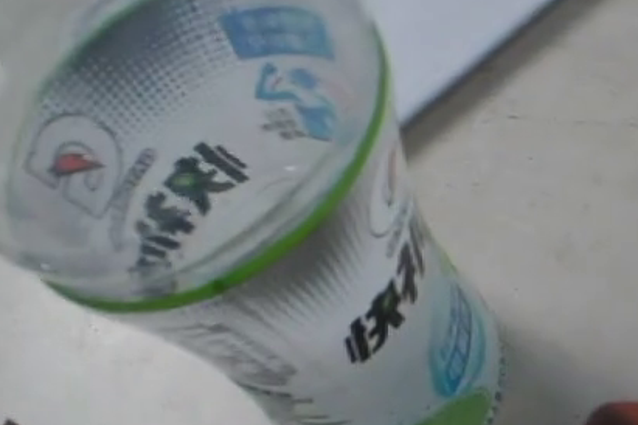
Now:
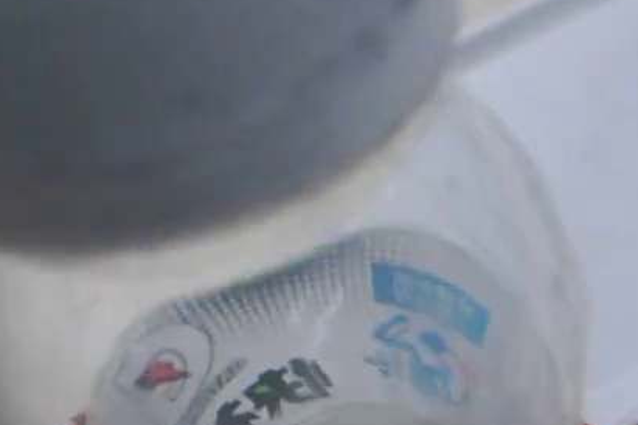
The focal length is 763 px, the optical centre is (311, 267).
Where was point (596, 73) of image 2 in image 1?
out of view
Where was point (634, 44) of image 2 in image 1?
out of view
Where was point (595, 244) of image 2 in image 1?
out of view
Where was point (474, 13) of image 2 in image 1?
out of view
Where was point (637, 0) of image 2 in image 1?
out of view
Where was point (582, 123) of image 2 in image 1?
out of view
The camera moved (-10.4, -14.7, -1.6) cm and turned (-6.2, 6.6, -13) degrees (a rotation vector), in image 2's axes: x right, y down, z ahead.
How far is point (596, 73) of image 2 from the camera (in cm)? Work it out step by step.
Same point in image 1: out of view, so can't triangulate
Estimated depth ≈ 38.5 cm
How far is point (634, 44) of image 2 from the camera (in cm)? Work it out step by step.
Same point in image 1: out of view, so can't triangulate
Estimated depth ≈ 39.0 cm
